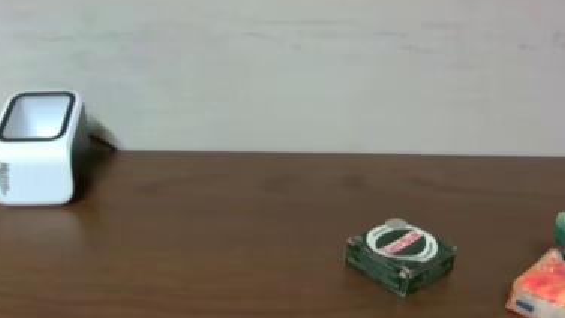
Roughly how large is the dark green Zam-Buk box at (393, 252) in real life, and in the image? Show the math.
True size ≈ 6.8 cm
Endpoints: (361, 236), (439, 277)
Size in pixels = √((439 − 361)² + (277 − 236)²) = 88 px
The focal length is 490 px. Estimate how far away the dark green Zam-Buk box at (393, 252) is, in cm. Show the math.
Distance from the camera = focal length × true size ÷ size in pixels = 490 × 6.8 ÷ 88 = 37.9 cm
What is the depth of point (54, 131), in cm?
50.9
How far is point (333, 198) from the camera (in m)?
0.514
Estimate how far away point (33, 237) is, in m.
0.458
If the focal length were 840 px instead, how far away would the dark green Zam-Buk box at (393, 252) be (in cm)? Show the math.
Distance from the camera = focal length × true size ÷ size in pixels = 840 × 6.8 ÷ 88 = 64.9 cm
